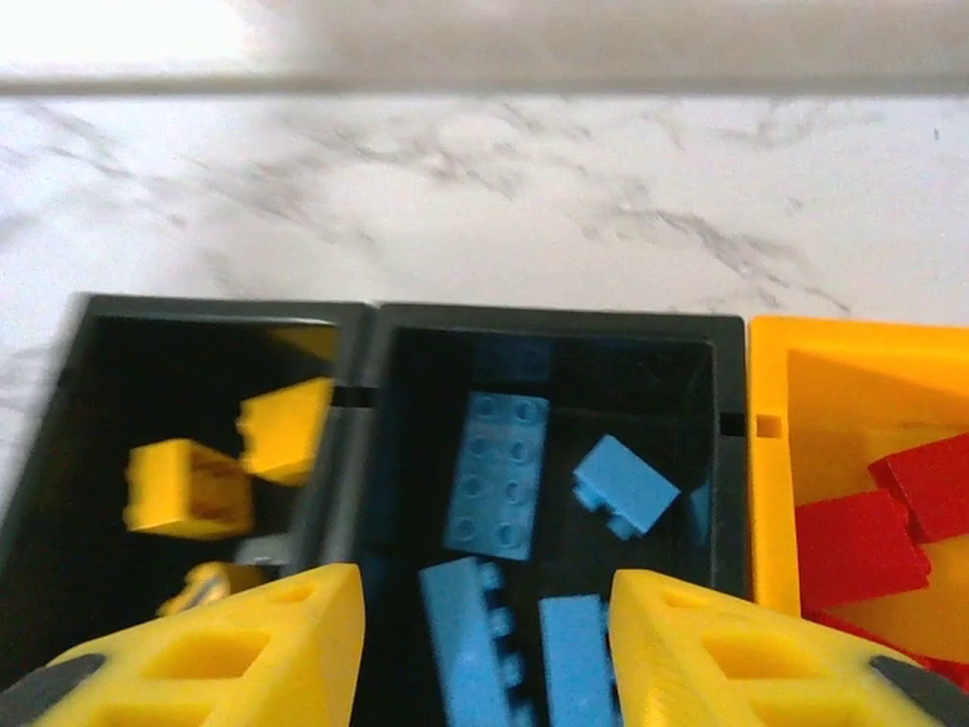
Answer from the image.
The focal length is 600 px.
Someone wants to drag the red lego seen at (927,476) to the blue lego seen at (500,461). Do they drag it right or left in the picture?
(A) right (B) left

B

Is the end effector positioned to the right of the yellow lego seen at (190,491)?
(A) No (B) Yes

B

